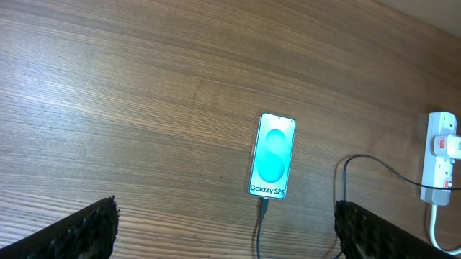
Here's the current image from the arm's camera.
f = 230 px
Q1. How far back from the lens is the phone seen at 272,151, in centimeters?
A1. 41.5 centimeters

Q2. Need to know how long the phone seen at 272,151 is before moving on. Measure in centimeters.
A2. 14.5 centimeters

